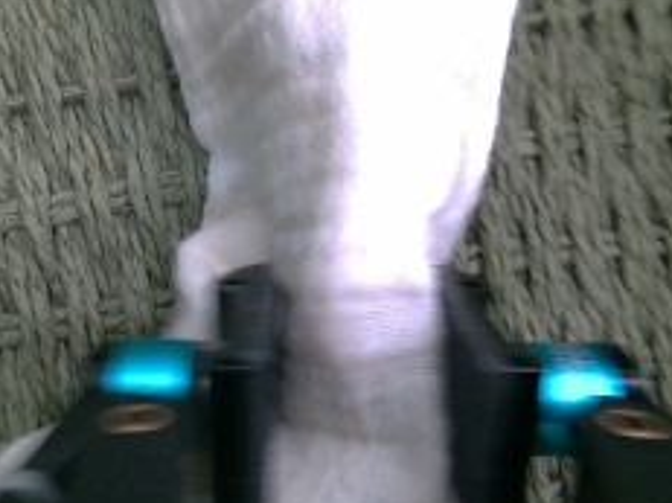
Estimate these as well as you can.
How far does the camera sit from the white cloth located at (350, 158) (m)? No need to be exact. Tell me briefly. Answer: Estimated at 0.09 metres.
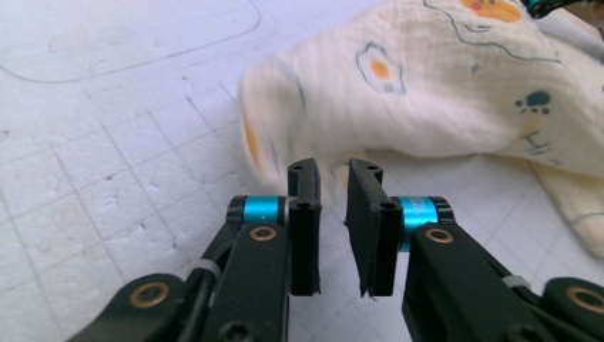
How far does the camera sit from the point at (561, 262) (m)? No need to be exact. Tell me briefly. Answer: Estimated at 0.15 metres.
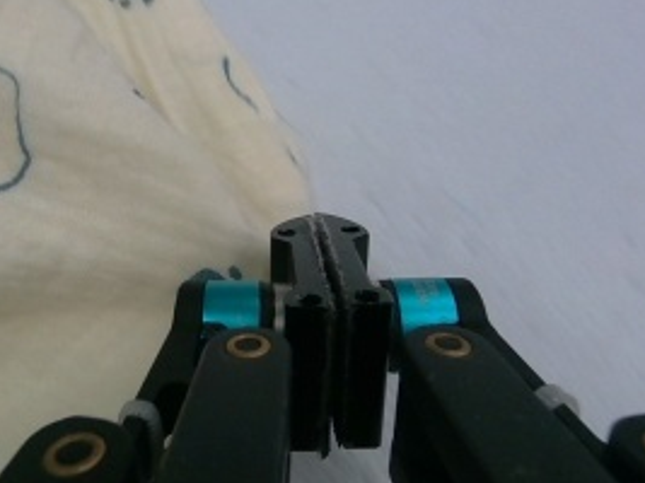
How far does the camera sit from the point at (593, 78) (m)? No need to be exact. Tell me briefly. Answer: Estimated at 0.16 metres.
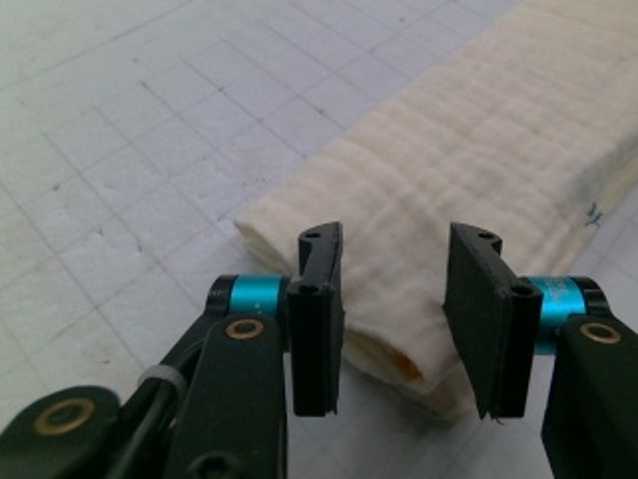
How far does the camera sit from the point at (150, 40) (m)? No need to be exact. Tell me briefly. Answer: Estimated at 0.19 metres.
